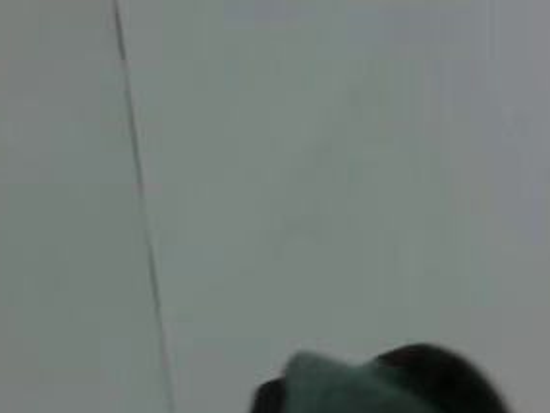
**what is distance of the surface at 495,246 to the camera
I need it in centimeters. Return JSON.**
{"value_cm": 89.2}

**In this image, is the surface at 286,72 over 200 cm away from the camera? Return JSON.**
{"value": false}

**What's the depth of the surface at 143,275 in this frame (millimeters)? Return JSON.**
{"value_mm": 816}

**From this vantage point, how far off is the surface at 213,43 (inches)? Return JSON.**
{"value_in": 35.8}

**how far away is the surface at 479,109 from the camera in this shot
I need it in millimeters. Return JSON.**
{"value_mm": 942}

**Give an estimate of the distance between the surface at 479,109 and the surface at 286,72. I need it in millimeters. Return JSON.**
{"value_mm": 158}

